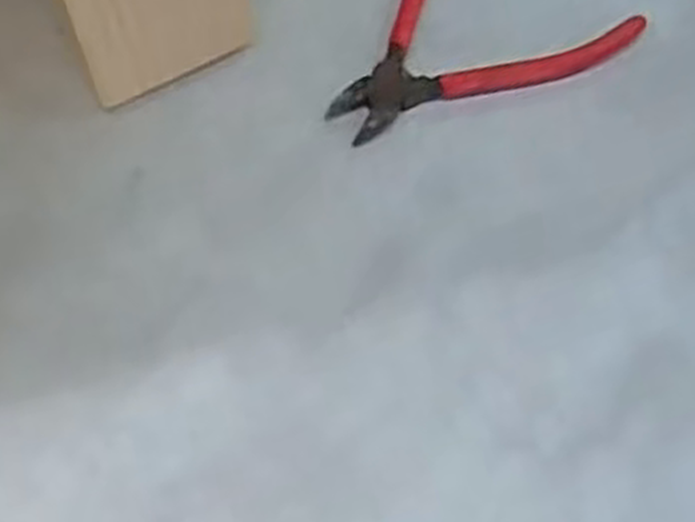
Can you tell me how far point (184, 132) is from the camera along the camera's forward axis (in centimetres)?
44.9

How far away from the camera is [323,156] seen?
44.6 cm

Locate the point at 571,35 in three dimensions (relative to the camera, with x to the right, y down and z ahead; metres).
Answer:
(0.103, -0.103, 0.478)

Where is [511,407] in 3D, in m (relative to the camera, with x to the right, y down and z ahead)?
(0.064, 0.058, 0.406)

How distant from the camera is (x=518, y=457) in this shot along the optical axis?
0.397 meters

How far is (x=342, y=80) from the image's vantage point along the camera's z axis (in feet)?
1.507

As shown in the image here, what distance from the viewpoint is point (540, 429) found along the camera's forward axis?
0.403 metres

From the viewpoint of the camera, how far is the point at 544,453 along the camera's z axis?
1.309ft

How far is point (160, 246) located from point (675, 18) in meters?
0.263

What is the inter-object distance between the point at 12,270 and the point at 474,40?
0.230 m

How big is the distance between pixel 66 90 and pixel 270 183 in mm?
104

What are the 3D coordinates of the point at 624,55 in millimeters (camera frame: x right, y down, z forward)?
(127, -94, 478)

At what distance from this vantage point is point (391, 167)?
1.465 ft

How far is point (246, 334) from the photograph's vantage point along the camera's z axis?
1.353ft

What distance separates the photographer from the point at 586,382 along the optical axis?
0.415 meters

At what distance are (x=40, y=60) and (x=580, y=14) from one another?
250 mm
